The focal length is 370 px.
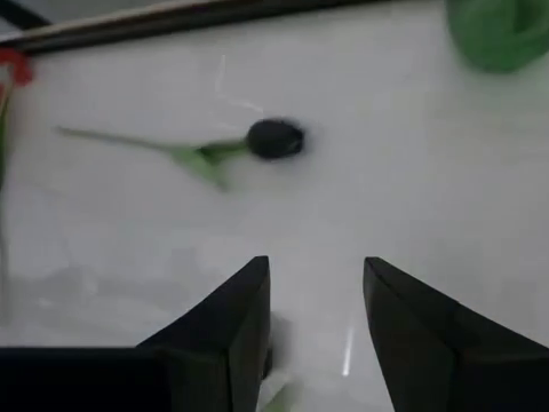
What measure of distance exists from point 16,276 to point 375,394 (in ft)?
1.39

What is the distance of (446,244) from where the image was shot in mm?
250

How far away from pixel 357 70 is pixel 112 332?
0.33 m

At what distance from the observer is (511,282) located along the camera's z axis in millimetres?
230

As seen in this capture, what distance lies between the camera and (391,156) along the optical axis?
275mm

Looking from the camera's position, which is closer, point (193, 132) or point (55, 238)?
point (193, 132)

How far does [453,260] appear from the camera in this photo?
24.6cm

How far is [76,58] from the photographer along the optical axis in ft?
1.51

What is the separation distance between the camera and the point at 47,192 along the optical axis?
443mm

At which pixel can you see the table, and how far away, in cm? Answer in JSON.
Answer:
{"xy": [309, 299], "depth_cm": 28.5}

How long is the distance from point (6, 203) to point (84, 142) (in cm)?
14.8

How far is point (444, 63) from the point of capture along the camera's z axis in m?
0.27

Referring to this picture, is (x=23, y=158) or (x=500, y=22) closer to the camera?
(x=500, y=22)

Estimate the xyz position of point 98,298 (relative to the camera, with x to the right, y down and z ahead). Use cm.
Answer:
(-17.9, 9.4, 38.1)

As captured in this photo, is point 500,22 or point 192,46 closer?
point 500,22

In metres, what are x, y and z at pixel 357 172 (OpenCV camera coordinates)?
(0.064, -0.026, 0.284)

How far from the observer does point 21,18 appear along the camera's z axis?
541mm

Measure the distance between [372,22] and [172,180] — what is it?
8.92 inches
